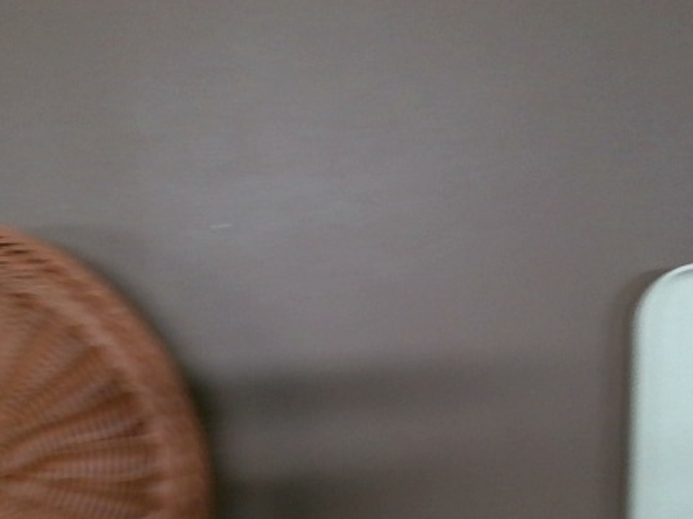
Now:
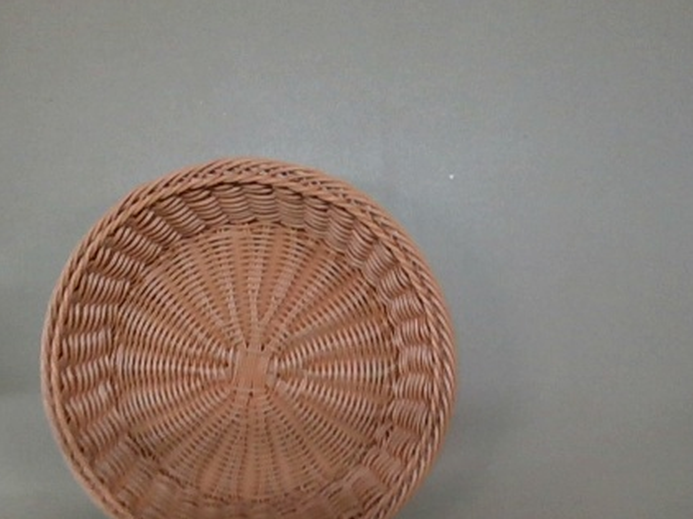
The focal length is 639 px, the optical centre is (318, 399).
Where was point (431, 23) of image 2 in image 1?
[187, 28]
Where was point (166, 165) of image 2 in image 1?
out of view
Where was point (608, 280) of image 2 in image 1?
[429, 358]
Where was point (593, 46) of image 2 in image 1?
[401, 60]
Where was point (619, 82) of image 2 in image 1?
[437, 108]
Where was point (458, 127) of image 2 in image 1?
[229, 163]
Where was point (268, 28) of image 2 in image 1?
out of view
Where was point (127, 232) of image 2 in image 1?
out of view
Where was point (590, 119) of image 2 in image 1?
[400, 154]
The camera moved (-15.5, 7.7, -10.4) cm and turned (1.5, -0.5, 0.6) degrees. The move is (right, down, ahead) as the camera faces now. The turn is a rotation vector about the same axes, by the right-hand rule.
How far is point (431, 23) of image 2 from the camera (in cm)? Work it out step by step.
Match in image 1: (187, 28)
Lens distortion: small
With the camera's turn undone = (187, 28) rotated by (-1.5, 0.5, -0.6) degrees = (191, 52)
Disparity in x = 191 - 431 = -240 px
Pixels from centre = 191 - 318 = -127 px
Depth = (focal length · move right - pixels from centre · move ahead) / disparity = (639 · (-15.5) - (-127) · (-10.4)) / (-240) = (-9904.5 - 1320.8) / (-240) = -11225.3 / (-240) = 46.8 cm
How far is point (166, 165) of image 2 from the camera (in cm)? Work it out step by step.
Match in image 1: out of view, so can't triangulate
Estimated depth ≈ 47.8 cm
